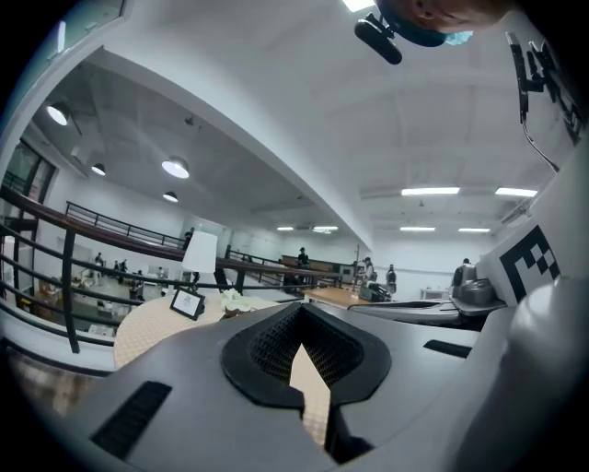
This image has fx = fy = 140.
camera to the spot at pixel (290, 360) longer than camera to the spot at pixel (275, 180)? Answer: no
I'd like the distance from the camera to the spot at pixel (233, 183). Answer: 4.14 meters
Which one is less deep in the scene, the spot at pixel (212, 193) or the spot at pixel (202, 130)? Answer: the spot at pixel (202, 130)
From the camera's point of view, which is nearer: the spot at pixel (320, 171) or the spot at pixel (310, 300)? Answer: the spot at pixel (310, 300)
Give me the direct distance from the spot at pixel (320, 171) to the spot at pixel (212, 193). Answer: 4.50 meters
